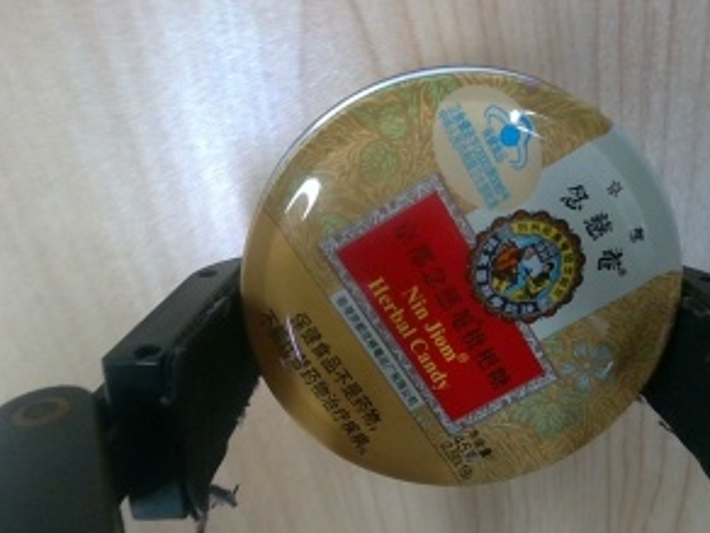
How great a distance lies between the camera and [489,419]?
8.1cm

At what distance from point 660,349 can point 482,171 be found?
4.0 centimetres

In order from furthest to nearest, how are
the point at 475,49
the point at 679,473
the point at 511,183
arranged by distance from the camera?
the point at 679,473 → the point at 475,49 → the point at 511,183

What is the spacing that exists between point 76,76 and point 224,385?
67 millimetres

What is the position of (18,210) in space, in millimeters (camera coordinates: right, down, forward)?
(-70, -12, 115)

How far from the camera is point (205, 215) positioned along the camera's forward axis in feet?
0.367

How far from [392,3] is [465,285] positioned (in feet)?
0.175

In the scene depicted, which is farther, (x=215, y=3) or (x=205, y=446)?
(x=215, y=3)

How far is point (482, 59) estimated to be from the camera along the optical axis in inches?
3.75

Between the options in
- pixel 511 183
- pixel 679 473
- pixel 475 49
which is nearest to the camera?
pixel 511 183

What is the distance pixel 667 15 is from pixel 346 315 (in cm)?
7.7

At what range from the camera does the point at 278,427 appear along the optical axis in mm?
130

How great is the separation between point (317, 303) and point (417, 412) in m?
0.023

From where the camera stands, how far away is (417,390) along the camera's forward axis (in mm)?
80

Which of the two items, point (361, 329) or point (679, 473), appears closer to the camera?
point (361, 329)

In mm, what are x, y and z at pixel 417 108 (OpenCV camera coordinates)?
(8, -21, 69)

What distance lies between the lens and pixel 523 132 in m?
0.069

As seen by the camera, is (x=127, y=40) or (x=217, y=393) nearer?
(x=217, y=393)

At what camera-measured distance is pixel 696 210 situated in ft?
0.328

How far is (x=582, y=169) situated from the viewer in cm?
6.9

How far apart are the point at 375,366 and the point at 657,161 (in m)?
0.068

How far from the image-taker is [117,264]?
118 millimetres

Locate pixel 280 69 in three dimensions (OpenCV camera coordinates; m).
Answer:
(-0.014, -0.037, 0.099)
